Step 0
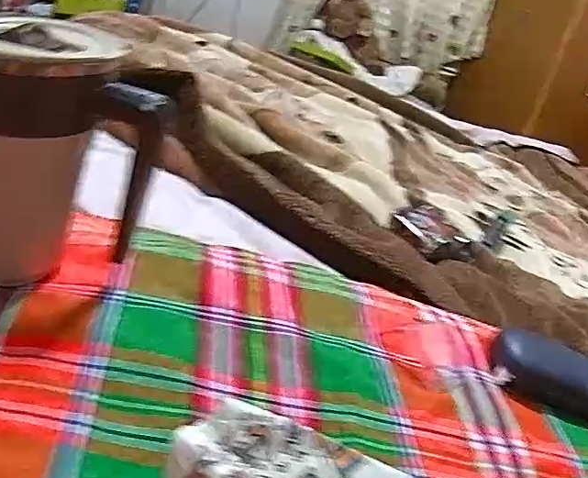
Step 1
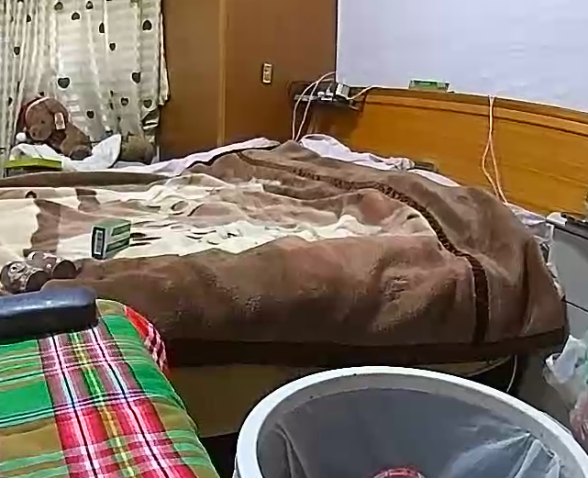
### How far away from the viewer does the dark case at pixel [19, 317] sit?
Maybe 0.46 m.

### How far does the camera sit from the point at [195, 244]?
Close to 1.05 m.

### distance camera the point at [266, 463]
Somewhere near 0.34 m.

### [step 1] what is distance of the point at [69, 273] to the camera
About 0.85 m.

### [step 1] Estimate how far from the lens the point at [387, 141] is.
Roughly 2.03 m from the viewpoint.

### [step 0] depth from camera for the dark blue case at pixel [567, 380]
Roughly 0.36 m from the viewpoint.

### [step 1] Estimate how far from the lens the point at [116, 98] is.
2.73 m from the camera.

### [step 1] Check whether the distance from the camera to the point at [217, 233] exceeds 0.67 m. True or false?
True.

